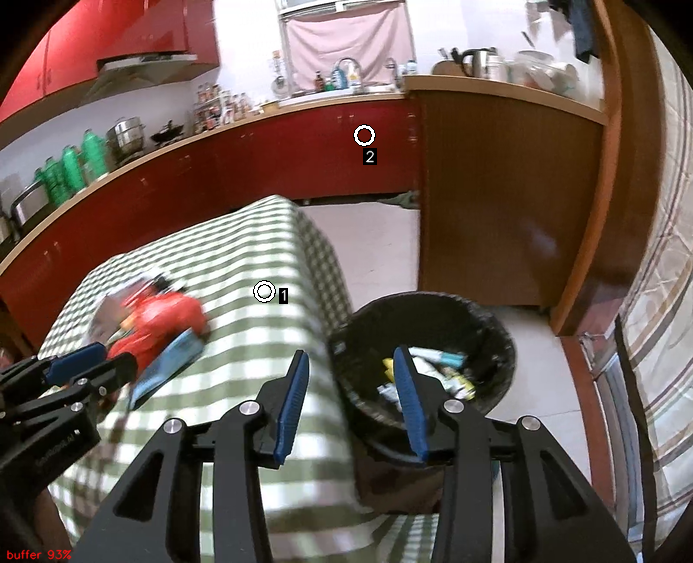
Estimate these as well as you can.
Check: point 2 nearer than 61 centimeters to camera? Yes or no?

no

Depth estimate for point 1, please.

22.9 centimeters

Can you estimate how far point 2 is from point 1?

161.4 centimeters

